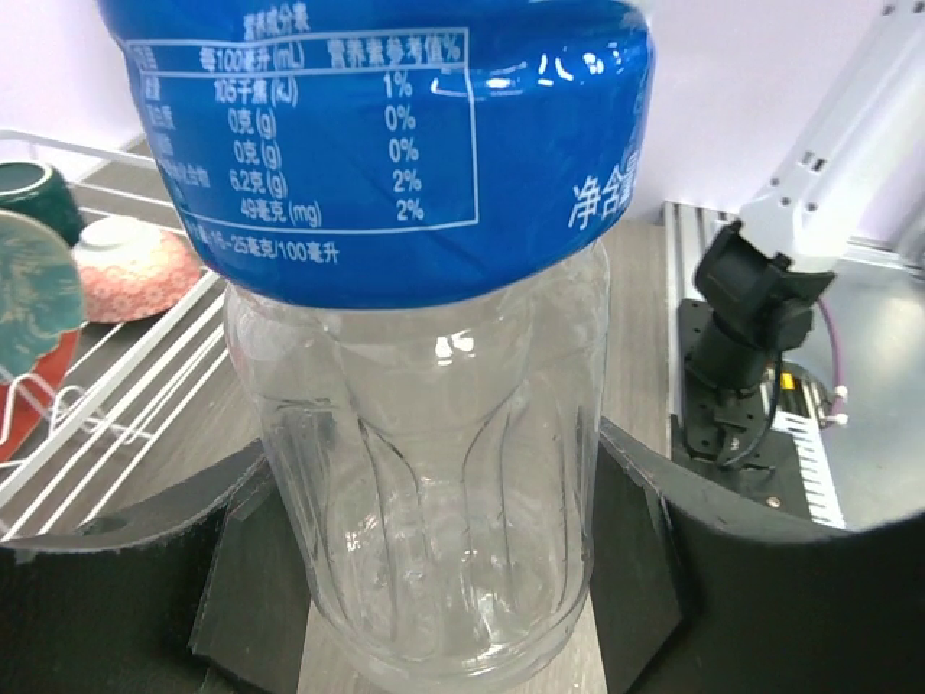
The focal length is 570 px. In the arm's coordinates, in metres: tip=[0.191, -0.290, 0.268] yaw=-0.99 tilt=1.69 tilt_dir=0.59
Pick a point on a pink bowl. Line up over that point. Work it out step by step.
Pink bowl: pixel (136, 268)
Going straight down, the gripper lands: below the picture
Gap right in the picture ≈ -0.262 m
Gap up in the picture ≈ 0.300 m
Picture right, in the arm's axes = (cos(yaw), sin(yaw)) = (cos(-0.99), sin(-0.99)) = (0.549, -0.836)
Picture up, in the arm's axes = (-sin(yaw), cos(yaw)) = (0.836, 0.549)
Move = gap right × picture right + gap up × picture up = -0.262 × (0.549, -0.836) + 0.300 × (0.836, 0.549) = (0.107, 0.384) m
Target = tip + move = (0.191, -0.290) + (0.107, 0.384) = (0.298, 0.094) m
Distance to move = √(0.107² + 0.384²) = 0.399 m
Lined up to begin with (within 0.02 m)? 0.399 ≥ 0.02, so no
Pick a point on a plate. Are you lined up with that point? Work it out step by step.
Plate: pixel (39, 281)
Going straight down, the gripper lands: below the picture
Gap right in the picture ≈ -0.261 m
Gap up in the picture ≈ 0.198 m
Picture right, in the arm's axes = (cos(yaw), sin(yaw)) = (cos(-0.99), sin(-0.99)) = (0.549, -0.836)
Picture up, in the arm's axes = (-sin(yaw), cos(yaw)) = (0.836, 0.549)
Move = gap right × picture right + gap up × picture up = -0.261 × (0.549, -0.836) + 0.198 × (0.836, 0.549) = (0.022, 0.327) m
Target = tip + move = (0.191, -0.290) + (0.022, 0.327) = (0.213, 0.037) m
Distance to move = √(0.022² + 0.327²) = 0.328 m
Lined up (within 0.02 m)? 0.328 ≥ 0.02, so no
